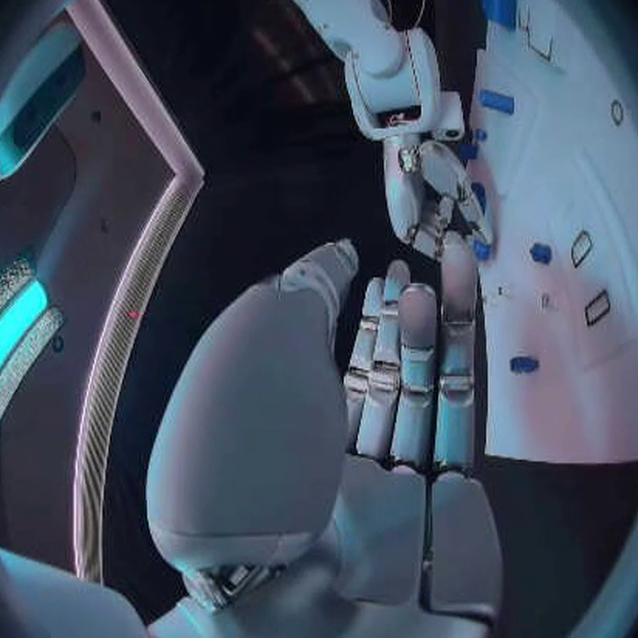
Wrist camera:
Input: Let me know the depth of pixel (206, 155). A rough figure will do. Spell it out.
Output: Forty-eight inches.
Input: Pixel (171, 291) is how far from the camera? A rough figure will do. Spell it out.
Output: Forty-five inches.
Input: What's the depth to pixel (163, 299)? A rough figure will do. Spell it out.
Output: Forty-five inches.
Input: Checking: how far is pixel (366, 168) from my camera right now? A rough figure will do. Spell it out.
Output: Forty-two inches.
